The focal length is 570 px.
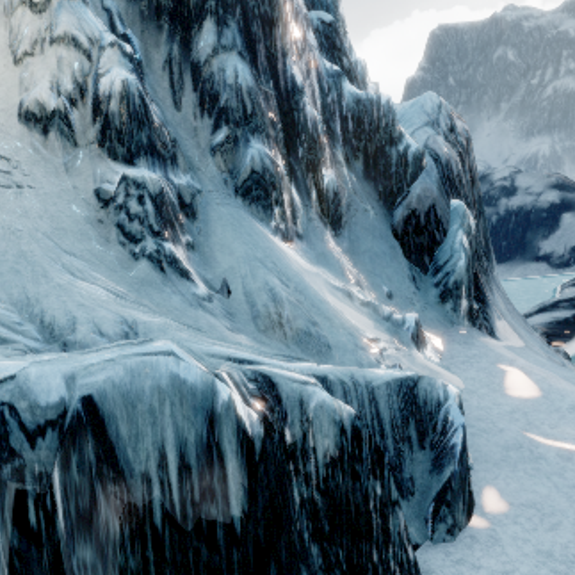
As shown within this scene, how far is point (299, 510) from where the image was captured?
2.61 m

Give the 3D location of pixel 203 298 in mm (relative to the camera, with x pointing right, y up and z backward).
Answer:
(-784, -129, -5289)

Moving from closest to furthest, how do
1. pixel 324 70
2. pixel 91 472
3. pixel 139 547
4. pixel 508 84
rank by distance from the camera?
pixel 91 472 < pixel 139 547 < pixel 324 70 < pixel 508 84

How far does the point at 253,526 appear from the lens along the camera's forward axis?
2313 millimetres

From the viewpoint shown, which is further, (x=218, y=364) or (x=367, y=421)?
(x=367, y=421)

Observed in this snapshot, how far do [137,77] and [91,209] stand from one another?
1947mm

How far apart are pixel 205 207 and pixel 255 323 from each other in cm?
171

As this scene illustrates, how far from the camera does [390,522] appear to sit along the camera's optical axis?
115 inches

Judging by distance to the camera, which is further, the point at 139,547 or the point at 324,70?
the point at 324,70

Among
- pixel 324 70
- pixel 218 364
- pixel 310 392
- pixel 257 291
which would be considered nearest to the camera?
pixel 218 364

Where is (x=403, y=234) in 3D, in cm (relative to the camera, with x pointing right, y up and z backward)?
(173, 73, -912)

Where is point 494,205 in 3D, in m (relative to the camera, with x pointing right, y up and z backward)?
(12.73, 4.68, -38.01)

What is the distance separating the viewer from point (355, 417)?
2834 mm

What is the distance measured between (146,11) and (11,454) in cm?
719

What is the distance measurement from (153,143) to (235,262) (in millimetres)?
1501

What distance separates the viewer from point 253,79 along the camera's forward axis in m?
7.90

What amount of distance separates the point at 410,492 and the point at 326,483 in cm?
129

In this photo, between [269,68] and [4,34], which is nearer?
[4,34]

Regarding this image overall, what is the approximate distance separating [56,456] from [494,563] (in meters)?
2.89

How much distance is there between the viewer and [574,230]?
34.3 meters

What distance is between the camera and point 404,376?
13.5 ft

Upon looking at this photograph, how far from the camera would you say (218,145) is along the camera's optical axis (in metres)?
7.13

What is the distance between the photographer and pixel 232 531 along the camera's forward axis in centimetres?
227
